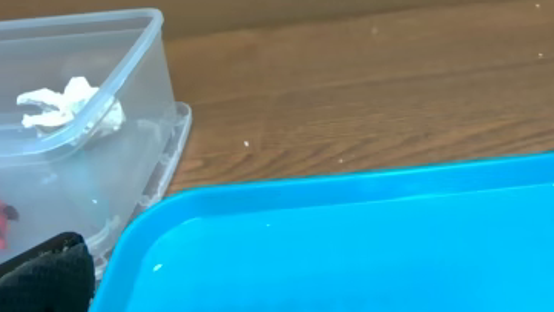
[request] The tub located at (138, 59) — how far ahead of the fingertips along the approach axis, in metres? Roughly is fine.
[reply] That'd be 0.23 m.
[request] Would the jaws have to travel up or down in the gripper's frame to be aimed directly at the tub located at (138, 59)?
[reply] You'd move down.
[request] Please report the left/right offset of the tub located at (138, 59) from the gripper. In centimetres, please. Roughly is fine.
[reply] About 13 cm to the left.
